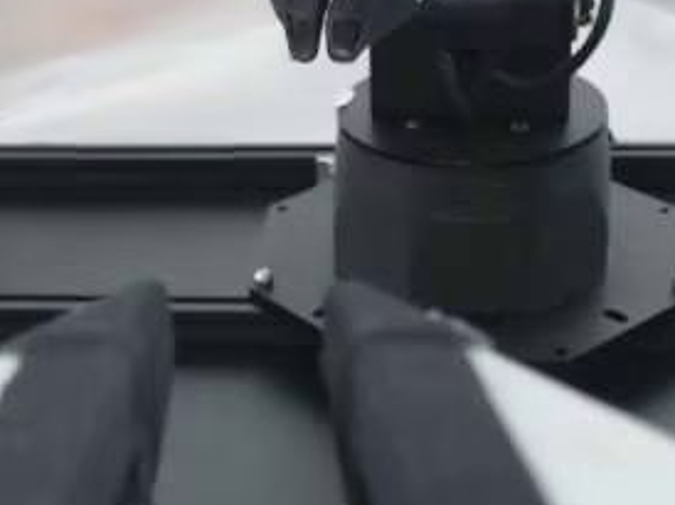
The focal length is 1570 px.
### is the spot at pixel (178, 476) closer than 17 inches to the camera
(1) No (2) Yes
(1)

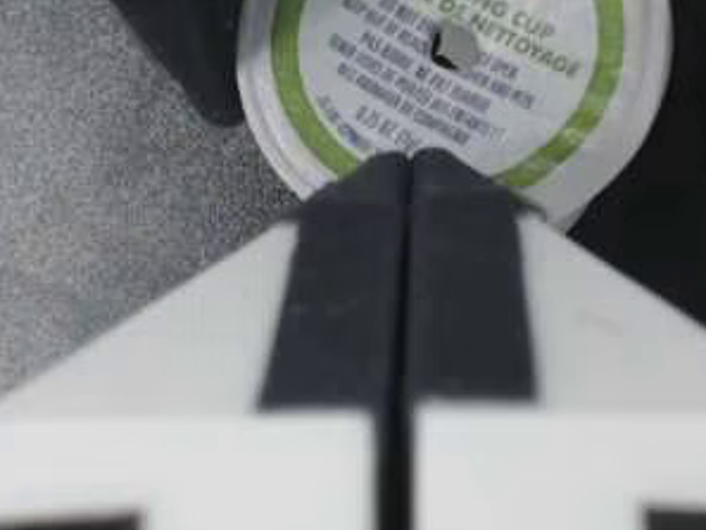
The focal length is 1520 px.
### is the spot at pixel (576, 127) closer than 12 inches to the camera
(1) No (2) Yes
(2)

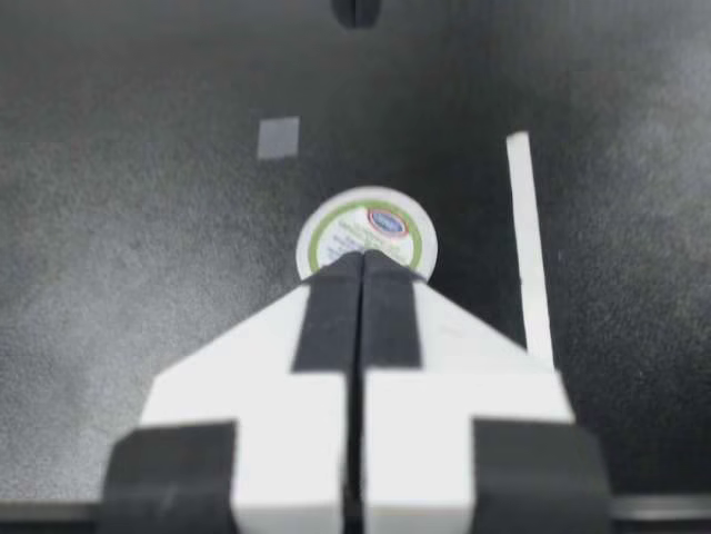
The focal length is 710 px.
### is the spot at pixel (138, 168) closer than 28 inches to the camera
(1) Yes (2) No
(1)

